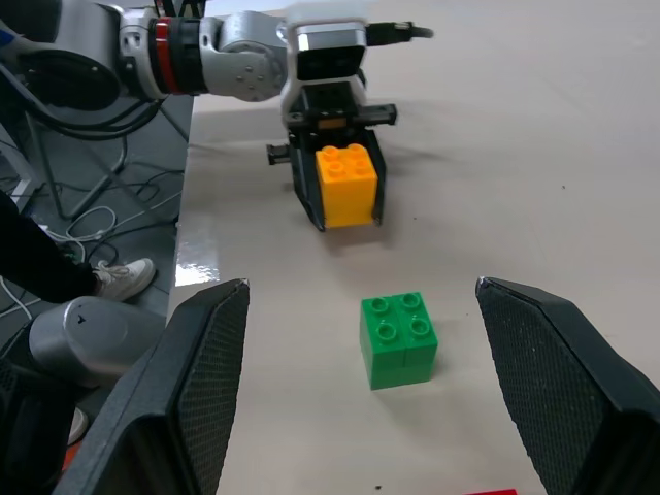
the green cube located at x=397, y=334 vs the yellow-orange cube located at x=347, y=172 farther: yellow-orange cube
the yellow-orange cube located at x=347, y=172 grasp width (mm): 34
est. length of the yellow-orange cube located at x=347, y=172 (mm): 49
